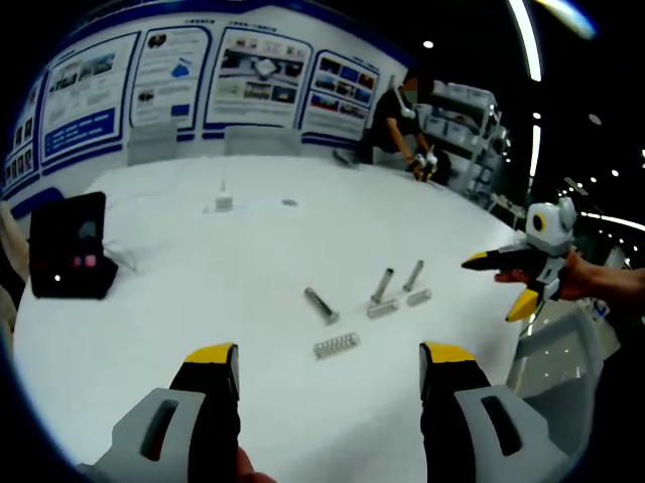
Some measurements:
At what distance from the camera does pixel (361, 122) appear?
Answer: around 242.0 cm
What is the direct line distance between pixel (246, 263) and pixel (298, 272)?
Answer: around 8.2 cm
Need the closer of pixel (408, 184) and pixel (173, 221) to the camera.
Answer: pixel (173, 221)
